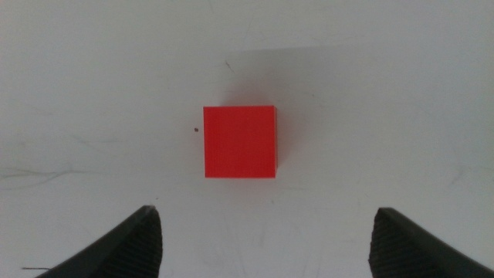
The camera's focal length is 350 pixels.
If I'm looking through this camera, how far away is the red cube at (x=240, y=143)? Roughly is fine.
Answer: 24 centimeters, roughly.
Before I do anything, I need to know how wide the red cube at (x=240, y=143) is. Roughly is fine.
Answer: roughly 5 centimeters
